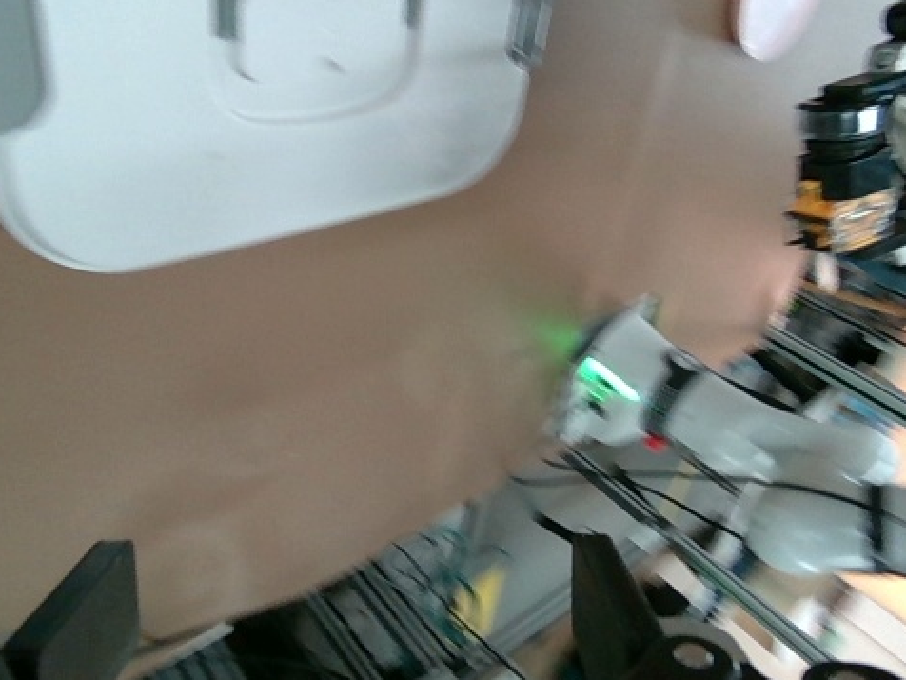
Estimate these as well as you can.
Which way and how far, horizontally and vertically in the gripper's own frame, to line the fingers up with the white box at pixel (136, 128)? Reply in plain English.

The in-plane displacement from the gripper axis to the white box at pixel (136, 128) amounts to 118 millimeters to the left and 113 millimeters up.

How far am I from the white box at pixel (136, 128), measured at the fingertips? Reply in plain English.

The white box sits 255 millimeters from the gripper's fingertips.

